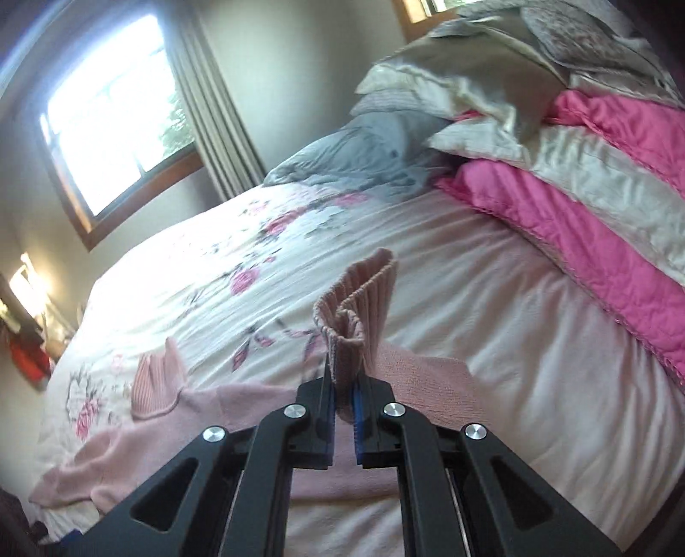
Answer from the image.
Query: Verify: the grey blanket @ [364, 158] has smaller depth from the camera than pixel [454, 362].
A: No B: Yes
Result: A: No
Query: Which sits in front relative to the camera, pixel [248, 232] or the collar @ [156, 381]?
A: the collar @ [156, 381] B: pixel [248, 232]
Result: A: the collar @ [156, 381]
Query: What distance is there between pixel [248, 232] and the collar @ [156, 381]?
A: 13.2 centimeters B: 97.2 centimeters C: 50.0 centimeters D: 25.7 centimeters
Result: C: 50.0 centimeters
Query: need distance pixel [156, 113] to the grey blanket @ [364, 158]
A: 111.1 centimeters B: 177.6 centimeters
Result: B: 177.6 centimeters
